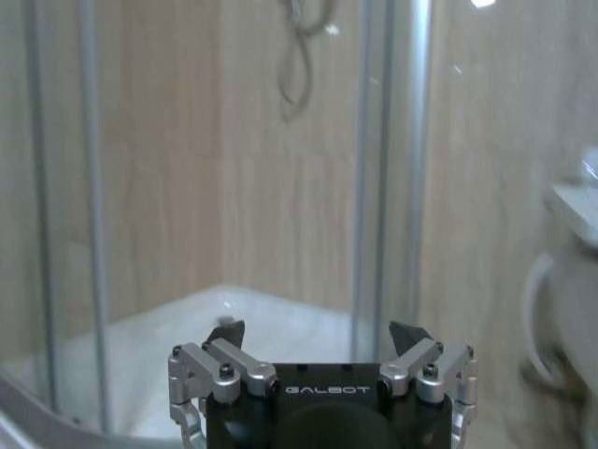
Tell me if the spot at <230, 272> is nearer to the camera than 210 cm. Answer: yes
